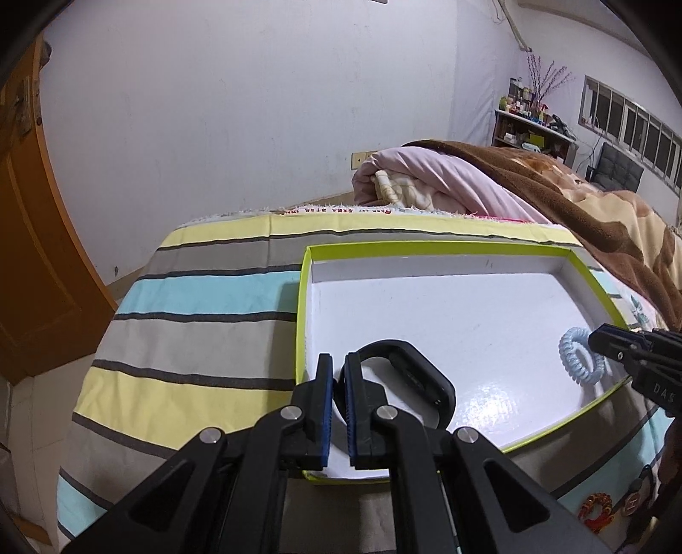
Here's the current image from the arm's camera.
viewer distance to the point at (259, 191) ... 1.058 meters
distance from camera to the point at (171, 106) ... 0.621 meters
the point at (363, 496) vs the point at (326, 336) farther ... The point at (326, 336)
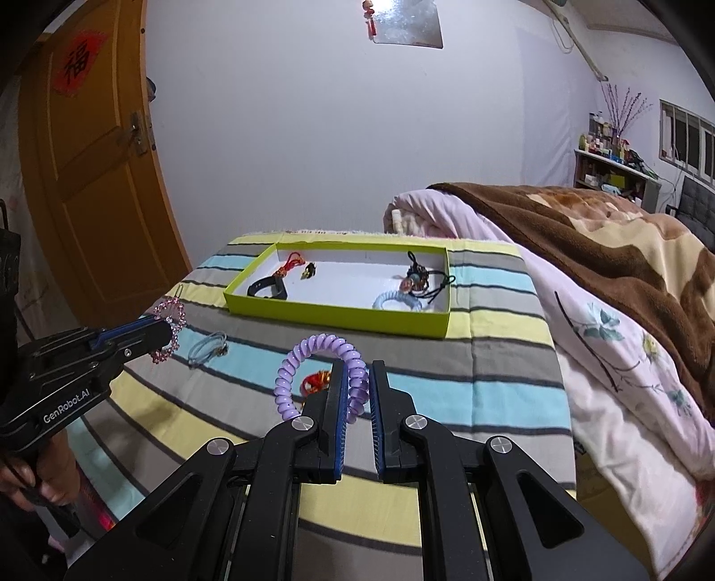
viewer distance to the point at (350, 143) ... 1.198 meters
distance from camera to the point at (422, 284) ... 0.339 meters
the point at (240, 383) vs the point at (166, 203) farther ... The point at (166, 203)
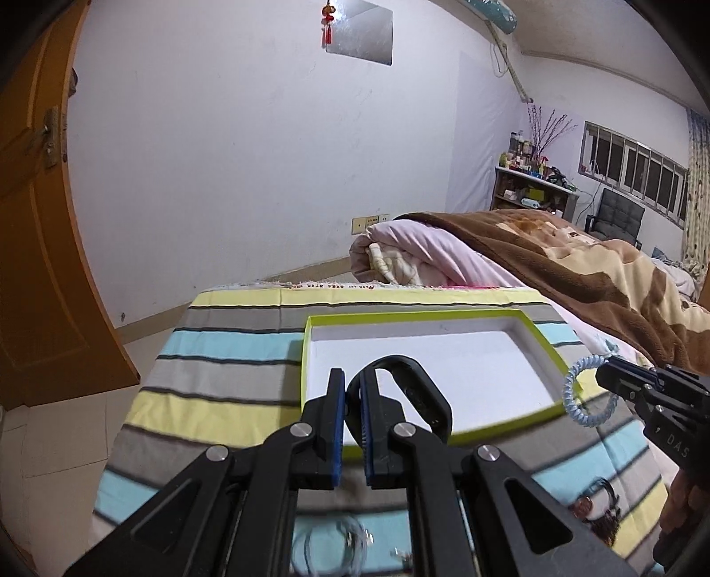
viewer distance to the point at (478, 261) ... 0.546 meters
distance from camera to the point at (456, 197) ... 1.807 meters
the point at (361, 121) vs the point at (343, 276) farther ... The point at (343, 276)
